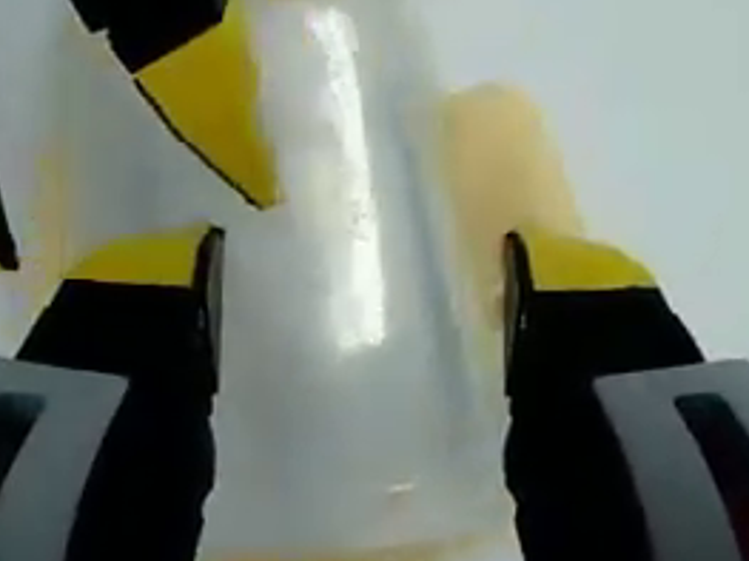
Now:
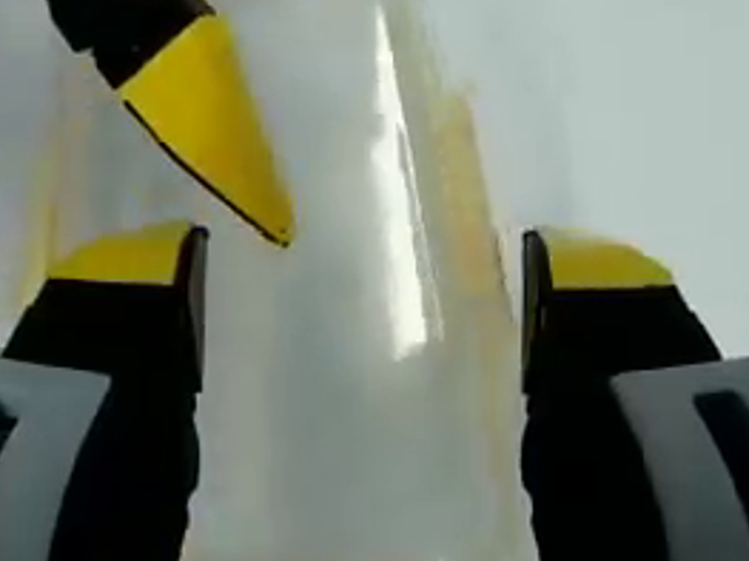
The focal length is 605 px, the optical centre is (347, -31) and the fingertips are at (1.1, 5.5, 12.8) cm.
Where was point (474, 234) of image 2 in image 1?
[455, 236]
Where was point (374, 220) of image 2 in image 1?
[361, 222]
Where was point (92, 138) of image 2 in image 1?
[102, 129]
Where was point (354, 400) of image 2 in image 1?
[338, 391]
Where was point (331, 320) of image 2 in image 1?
[318, 314]
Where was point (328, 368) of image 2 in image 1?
[314, 360]
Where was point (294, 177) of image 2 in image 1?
[283, 180]
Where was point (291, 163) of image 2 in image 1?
[280, 166]
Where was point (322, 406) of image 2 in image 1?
[310, 399]
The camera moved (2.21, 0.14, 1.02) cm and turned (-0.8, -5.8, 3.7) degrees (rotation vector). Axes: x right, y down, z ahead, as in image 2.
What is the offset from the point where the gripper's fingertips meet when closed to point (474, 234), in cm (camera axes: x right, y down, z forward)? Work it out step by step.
Match in image 1: (455, 236)
Lens distortion: significant, but it mostly cancels in the depth
Corrected for the turn = (455, 236) rotated by (0.8, 5.8, -3.7) degrees = (536, 223)
Shift in x = 536 - 474 = 62 px
Pixels from centre = 536 - 347 = 189 px
Depth = (focal length · move right - pixels from centre · move ahead) / shift = (605 · 2.21 - 189 · 1.02) / 62 = (1337.05 - 192.78) / 62 = 1144.27 / 62 = 18.5 cm
Right of the camera ≈ 4.2 cm
Down from the camera ≈ 8.9 cm
Offset = (right, down, depth) - fingertips = (4.2, 8.9, 18.5) - (1.1, 5.5, 12.8) = (3.1, 3.4, 5.7) cm
Between the fingers? no
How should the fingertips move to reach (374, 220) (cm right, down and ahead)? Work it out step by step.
Match in image 1: (361, 222)
Lens distortion: significant, but it mostly cancels in the depth
Corrected for the turn = (361, 222) rotated by (0.8, 5.8, -3.7) degrees = (438, 211)
Shift in x = 438 - 374 = 64 px
Pixels from centre = 438 - 347 = 91 px
Depth = (focal length · move right - pixels from centre · move ahead) / shift = (605 · 2.21 - 91 · 1.02) / 64 = (1337.05 - 92.82) / 64 = 1244.23 / 64 = 19.4 cm
Right of the camera ≈ 0.9 cm
Down from the camera ≈ 8.6 cm
Offset = (right, down, depth) - fingertips = (0.9, 8.6, 19.4) - (1.1, 5.5, 12.8) = (-0.2, 3.1, 6.6) cm
Between the fingers? no
